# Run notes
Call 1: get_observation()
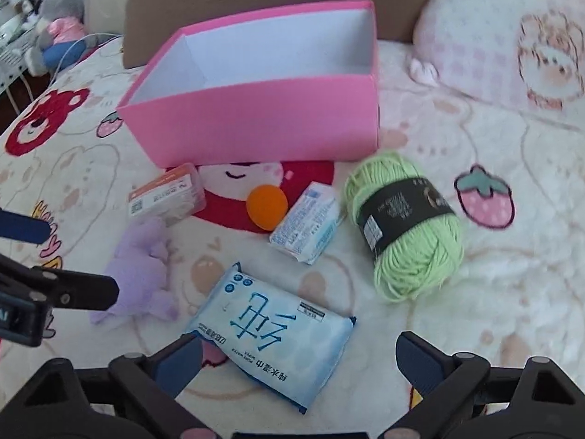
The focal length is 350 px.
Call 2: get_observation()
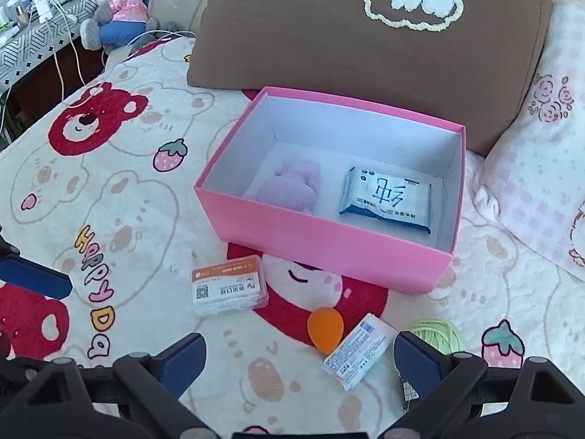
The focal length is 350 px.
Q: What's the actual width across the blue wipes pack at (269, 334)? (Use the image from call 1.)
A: 7.3 cm
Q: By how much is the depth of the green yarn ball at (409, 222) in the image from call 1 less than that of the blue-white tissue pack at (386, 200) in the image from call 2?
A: 21.1 cm
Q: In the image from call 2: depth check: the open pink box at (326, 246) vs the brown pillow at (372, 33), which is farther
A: The brown pillow
